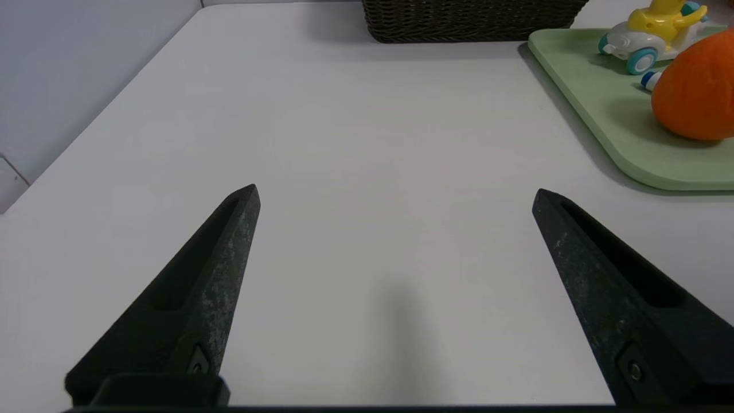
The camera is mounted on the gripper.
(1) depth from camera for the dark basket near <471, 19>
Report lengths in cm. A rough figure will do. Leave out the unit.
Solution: 40
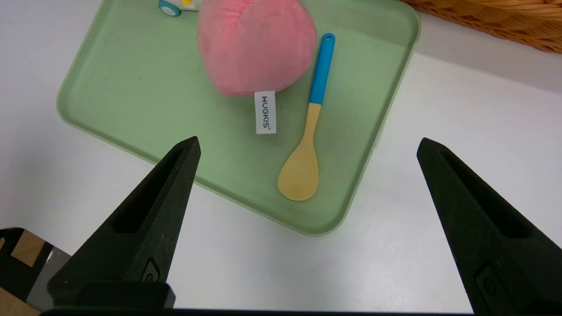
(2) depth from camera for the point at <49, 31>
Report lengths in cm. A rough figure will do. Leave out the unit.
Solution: 39
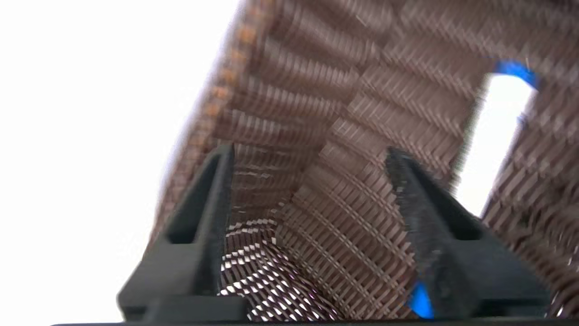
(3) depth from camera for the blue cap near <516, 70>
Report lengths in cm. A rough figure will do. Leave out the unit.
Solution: 16
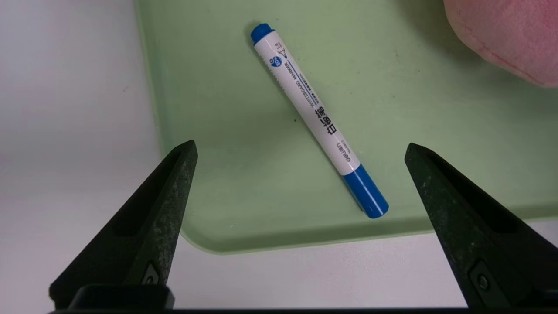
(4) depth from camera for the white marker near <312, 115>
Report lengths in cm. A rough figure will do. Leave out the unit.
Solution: 18
